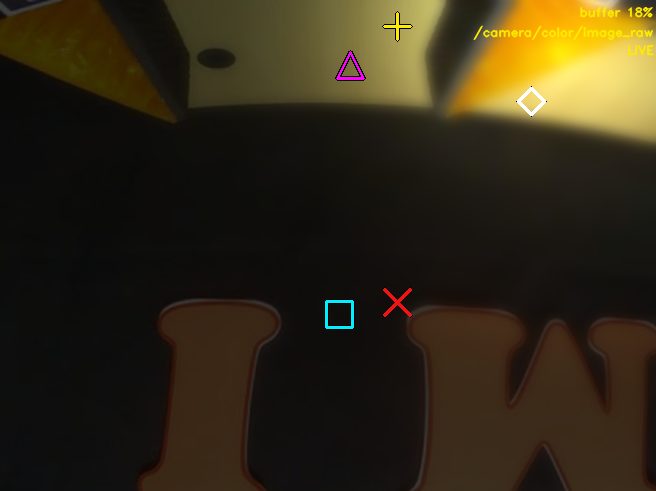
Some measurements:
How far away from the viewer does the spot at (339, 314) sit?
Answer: Approx. 60.9 centimetres
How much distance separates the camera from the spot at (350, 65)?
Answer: Approx. 68.2 centimetres
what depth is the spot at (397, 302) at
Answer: Approx. 61.4 centimetres
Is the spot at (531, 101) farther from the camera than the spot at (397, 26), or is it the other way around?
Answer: The spot at (531, 101)
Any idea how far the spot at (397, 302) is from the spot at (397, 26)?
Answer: Approx. 39.7 centimetres
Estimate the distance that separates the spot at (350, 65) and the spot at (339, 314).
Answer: Approx. 39.3 centimetres
